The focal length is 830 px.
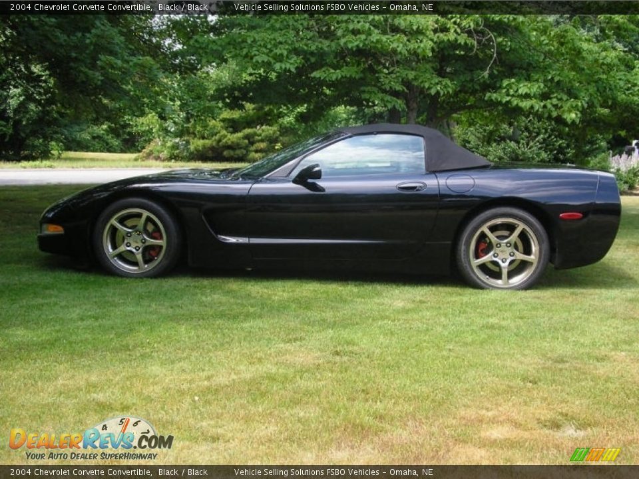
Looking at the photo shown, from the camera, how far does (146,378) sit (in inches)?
160

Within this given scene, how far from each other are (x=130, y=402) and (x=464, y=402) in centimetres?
151

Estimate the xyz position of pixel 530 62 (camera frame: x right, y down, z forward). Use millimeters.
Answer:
(2847, -2390, 11117)

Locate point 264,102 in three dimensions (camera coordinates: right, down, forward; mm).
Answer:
(-760, -1893, 11422)

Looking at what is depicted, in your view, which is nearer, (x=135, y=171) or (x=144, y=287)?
(x=144, y=287)

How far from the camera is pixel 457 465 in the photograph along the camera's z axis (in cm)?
308

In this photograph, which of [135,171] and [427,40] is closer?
[427,40]

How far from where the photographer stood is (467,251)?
675cm

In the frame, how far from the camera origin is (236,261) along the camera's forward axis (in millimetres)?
6852

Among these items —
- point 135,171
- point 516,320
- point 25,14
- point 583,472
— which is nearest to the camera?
point 583,472

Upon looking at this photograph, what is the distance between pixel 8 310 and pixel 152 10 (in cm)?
662

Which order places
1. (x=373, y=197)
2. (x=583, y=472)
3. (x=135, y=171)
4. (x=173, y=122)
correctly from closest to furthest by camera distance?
(x=583, y=472), (x=373, y=197), (x=173, y=122), (x=135, y=171)

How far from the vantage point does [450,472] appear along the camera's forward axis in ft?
9.91

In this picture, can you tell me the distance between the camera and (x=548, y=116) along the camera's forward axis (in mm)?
11367

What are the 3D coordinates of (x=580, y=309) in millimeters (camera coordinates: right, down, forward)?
(1872, 505, 5930)

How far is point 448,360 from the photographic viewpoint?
444 cm

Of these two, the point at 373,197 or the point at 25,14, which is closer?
the point at 373,197

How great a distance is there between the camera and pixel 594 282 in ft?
23.6

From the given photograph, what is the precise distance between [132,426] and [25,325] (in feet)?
6.51

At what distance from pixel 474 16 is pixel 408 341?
6504mm

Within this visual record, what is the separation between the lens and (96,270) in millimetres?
7176

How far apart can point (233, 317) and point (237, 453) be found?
7.62 ft

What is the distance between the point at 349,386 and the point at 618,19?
9.19 m
